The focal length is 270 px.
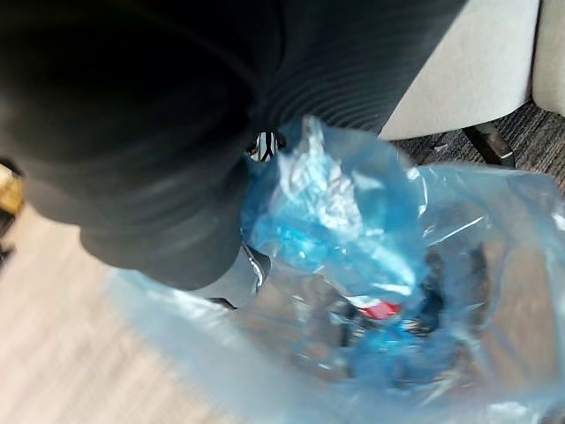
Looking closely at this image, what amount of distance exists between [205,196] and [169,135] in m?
0.018

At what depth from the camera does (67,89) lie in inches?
1.41

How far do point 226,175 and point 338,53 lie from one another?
39 millimetres

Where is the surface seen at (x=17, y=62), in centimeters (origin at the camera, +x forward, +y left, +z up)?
(3.3, 3.3, 2.1)

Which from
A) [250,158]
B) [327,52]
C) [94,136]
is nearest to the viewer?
[94,136]

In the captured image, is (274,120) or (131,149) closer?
(131,149)

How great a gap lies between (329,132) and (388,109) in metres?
0.035

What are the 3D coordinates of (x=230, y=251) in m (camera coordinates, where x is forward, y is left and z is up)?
(0.083, 0.014, -0.009)

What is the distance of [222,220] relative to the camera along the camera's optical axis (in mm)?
71

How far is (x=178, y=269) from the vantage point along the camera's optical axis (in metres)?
0.079

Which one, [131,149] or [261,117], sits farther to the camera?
[261,117]

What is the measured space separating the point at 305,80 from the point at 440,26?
0.040m

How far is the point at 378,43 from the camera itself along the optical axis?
2.59 inches

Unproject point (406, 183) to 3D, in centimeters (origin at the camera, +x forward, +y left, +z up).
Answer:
(9.1, -4.5, 1.4)

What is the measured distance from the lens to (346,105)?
0.083 m

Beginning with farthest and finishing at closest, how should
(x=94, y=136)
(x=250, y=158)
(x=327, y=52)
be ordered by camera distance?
1. (x=250, y=158)
2. (x=327, y=52)
3. (x=94, y=136)

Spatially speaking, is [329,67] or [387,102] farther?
[387,102]

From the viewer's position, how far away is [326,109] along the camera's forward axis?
0.080 m

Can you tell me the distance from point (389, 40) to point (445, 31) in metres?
0.024

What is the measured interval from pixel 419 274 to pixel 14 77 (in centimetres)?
11.1

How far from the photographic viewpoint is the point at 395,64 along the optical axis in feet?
0.249

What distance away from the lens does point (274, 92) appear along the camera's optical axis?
6.4cm

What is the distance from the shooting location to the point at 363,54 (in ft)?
0.219
